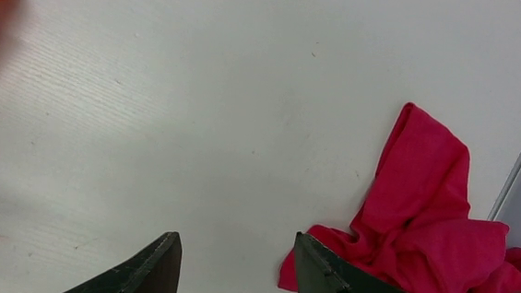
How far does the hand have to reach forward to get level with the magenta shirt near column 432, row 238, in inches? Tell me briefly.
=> 3.6 inches or so.
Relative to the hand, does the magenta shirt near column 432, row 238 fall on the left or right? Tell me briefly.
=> Right, no doubt.
